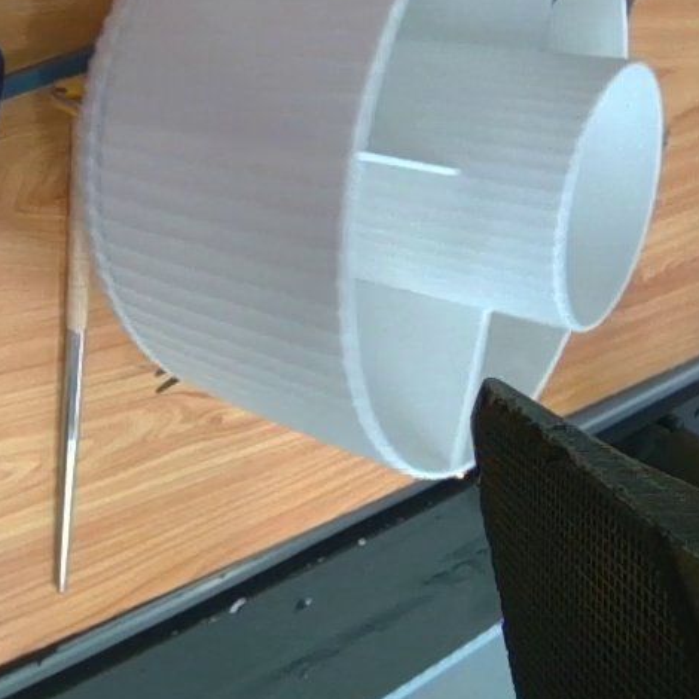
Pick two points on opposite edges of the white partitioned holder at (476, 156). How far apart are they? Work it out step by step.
True span ≈ 15.4 cm
Opposite edges: (83, 192), (661, 148)
Span in the image = √((661 - 83)² + (192 - 148)²) = 580 px
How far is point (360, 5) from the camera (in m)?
0.187
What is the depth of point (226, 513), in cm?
38.4
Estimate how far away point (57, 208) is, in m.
0.283
